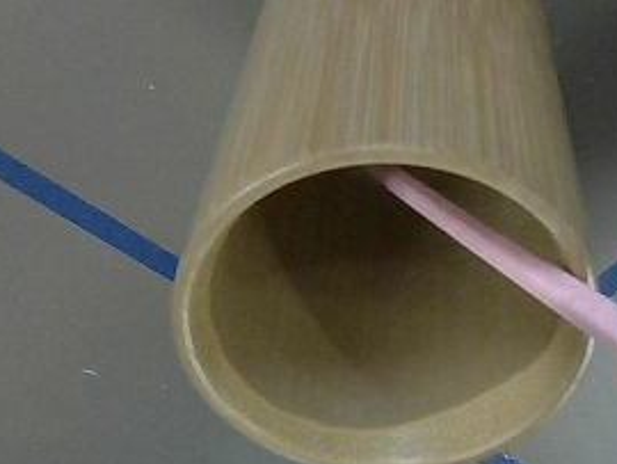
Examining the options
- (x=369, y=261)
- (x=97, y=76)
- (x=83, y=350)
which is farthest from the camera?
(x=83, y=350)

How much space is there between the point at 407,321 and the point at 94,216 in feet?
0.447

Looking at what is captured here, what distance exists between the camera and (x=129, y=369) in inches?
15.47

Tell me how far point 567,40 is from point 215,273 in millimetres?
139

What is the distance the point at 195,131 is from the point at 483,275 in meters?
0.116

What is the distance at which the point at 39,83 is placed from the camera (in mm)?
327

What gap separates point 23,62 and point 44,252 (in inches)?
2.75

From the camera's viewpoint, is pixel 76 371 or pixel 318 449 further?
pixel 76 371

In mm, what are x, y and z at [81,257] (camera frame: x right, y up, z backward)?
(-74, -8, -365)

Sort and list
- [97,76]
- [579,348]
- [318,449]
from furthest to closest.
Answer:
[97,76] → [318,449] → [579,348]

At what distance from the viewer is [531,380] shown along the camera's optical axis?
8.59 inches

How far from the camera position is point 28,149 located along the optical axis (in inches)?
13.45

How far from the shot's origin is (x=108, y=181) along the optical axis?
34.6 cm

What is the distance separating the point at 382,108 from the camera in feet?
0.627

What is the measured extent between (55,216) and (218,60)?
0.264ft

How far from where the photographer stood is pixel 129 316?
1.240 ft

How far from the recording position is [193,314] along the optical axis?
207mm

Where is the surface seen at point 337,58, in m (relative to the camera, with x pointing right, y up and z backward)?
(0.006, 0.035, -0.211)

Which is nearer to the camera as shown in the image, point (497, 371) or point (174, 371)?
point (497, 371)

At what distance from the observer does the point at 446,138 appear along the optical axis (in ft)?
0.605

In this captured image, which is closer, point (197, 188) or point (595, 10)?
point (595, 10)

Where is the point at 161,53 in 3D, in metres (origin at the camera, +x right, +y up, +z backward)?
(-0.042, 0.052, -0.316)

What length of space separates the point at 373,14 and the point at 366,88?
3.2 centimetres
